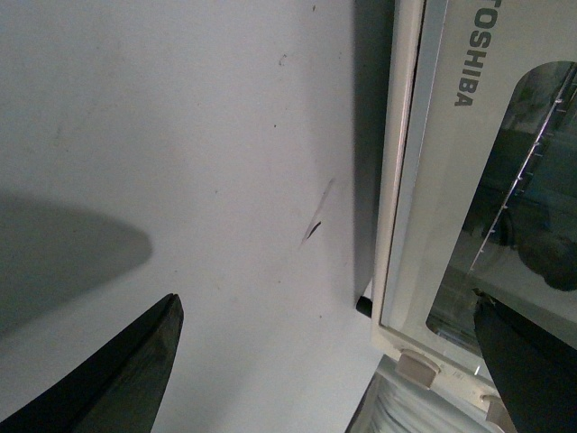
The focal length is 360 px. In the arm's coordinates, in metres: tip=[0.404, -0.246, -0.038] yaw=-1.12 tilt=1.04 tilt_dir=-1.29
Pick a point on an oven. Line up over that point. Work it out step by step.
Oven: at (433, 180)
Where the gripper would land: (203, 243)
Error right in the image ≈ 0.094 m
Error up in the image ≈ -0.007 m (measured in the arm's xy plane; from this camera angle, the point appears above the landing spot)
Image right, in the arm's axes = (cos(yaw), sin(yaw)) = (cos(-1.12), sin(-1.12)) = (0.436, -0.900)
Image up, in the arm's axes = (-sin(yaw), cos(yaw)) = (0.900, 0.436)
Move = error right × image right + error up × image up = 0.094 × (0.436, -0.900) + (-0.007) × (0.900, 0.436) = (0.035, -0.088) m
Target = tip + move = (0.404, -0.246) + (0.035, -0.088) = (0.439, -0.334) m
Distance to move = √(0.035² + (-0.088)²) = 0.095 m
Lined up before moving (within 0.02 m)? 0.095 ≥ 0.02, so no
